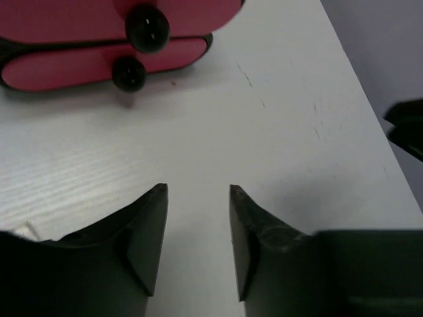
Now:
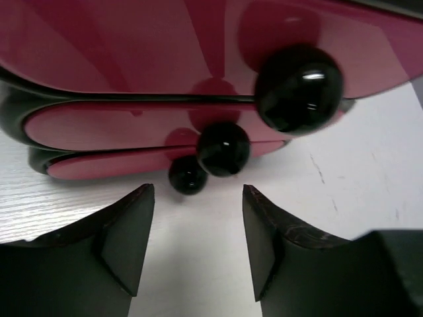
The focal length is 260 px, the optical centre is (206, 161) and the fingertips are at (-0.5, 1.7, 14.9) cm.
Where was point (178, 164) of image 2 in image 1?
[118, 65]
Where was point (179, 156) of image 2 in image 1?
[118, 56]
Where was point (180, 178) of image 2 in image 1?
[123, 78]
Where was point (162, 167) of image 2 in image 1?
[106, 74]
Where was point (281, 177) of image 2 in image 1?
[213, 83]
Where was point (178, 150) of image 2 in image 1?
[115, 47]
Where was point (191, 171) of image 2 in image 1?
[130, 69]
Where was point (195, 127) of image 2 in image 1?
[119, 15]
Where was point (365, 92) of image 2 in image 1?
out of view
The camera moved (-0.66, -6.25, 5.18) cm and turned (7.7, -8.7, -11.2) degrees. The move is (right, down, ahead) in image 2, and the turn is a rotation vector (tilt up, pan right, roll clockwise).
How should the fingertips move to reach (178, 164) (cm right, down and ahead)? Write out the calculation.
Match in image 1: (118, 65)
Lens distortion: small
Corrected for the turn = (118, 65) rotated by (-7.7, 8.7, 11.2) degrees = (178, 95)
Disparity in y = 95 - 164 = -69 px
Pixels from centre = 95 - 161 = -66 px
Depth = (focal length * move down - pixels from centre * move ahead) / disparity = (260 * (-6.25) - (-66) * 5.18) / (-69) = (-1625 - (-341.88)) / (-69) = -1283.12 / (-69) = 18.6 cm
Right of the camera = (x - centre x) * depth / focal length = (178 - 206) * 18.6 / 260 = -2.0 cm
Down from the camera = (y - centre y) * depth / focal length = (164 - 161) * 18.6 / 260 = 0.2 cm
Offset = (right, down, depth) - fingertips = (-2.0, 0.2, 18.6) - (-0.5, 1.7, 14.9) = (-1.5, -1.5, 3.7) cm
Between the fingers? no
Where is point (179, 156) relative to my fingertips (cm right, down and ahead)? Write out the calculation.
Match in image 1: (118, 56)
Lens distortion: small
Corrected for the turn = (118, 56) rotated by (-7.7, 8.7, 11.2) degrees = (180, 87)
Disparity in y = 87 - 156 = -69 px
Pixels from centre = 87 - 161 = -74 px
Depth = (focal length * move down - pixels from centre * move ahead) / disparity = (260 * (-6.25) - (-74) * 5.18) / (-69) = (-1625 - (-383.32)) / (-69) = -1241.68 / (-69) = 18.0 cm
Right of the camera = (x - centre x) * depth / focal length = (179 - 206) * 18.0 / 260 = -1.9 cm
Down from the camera = (y - centre y) * depth / focal length = (156 - 161) * 18.0 / 260 = -0.3 cm
Offset = (right, down, depth) - fingertips = (-1.9, -0.3, 18.0) - (-0.5, 1.7, 14.9) = (-1.4, -2.0, 3.1) cm
Between the fingers? no
